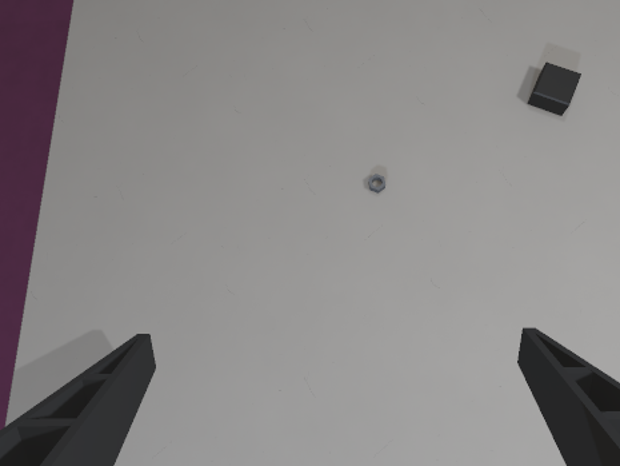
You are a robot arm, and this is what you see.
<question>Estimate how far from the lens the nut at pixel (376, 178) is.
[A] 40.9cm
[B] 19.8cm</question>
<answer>A</answer>
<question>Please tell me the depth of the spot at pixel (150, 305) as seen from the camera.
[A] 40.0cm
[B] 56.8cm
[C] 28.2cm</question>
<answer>A</answer>
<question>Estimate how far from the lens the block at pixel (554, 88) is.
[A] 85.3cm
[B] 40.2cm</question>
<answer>B</answer>
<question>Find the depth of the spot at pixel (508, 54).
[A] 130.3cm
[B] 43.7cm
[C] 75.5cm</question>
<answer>B</answer>
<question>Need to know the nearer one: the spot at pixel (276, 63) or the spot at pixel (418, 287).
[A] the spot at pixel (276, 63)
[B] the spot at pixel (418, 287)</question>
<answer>B</answer>
